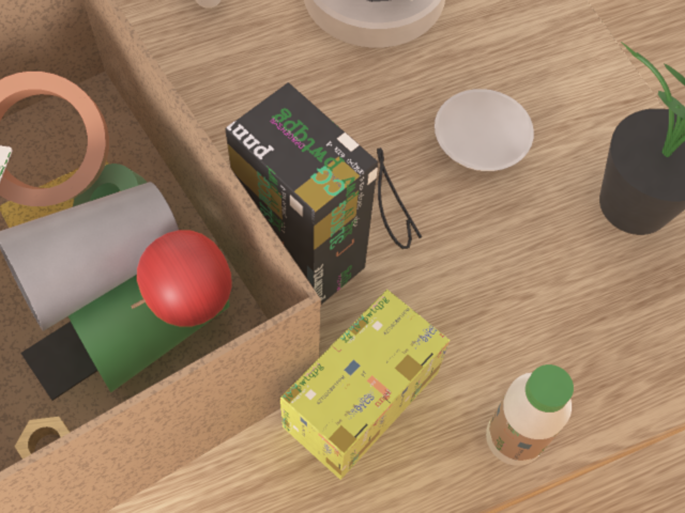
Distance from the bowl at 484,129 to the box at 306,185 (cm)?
28.4
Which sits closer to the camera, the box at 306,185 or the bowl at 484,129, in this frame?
box
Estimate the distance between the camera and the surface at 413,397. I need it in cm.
73.9
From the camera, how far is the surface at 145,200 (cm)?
65.8
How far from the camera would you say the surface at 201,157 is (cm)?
68.7
